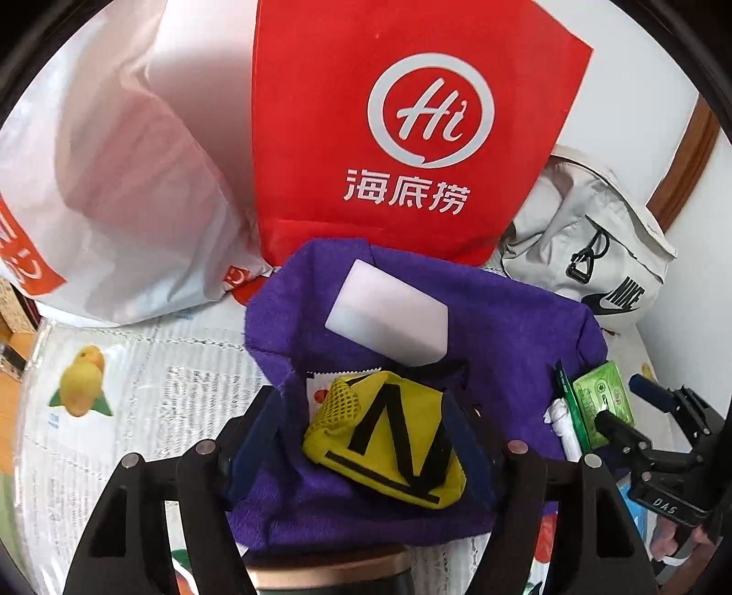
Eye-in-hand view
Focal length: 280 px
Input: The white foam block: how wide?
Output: Probably around 5.4 cm.
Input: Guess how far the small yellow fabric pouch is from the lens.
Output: 15.8 cm from the camera.
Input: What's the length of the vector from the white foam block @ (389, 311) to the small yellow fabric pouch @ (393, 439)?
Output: It's about 8.2 cm.
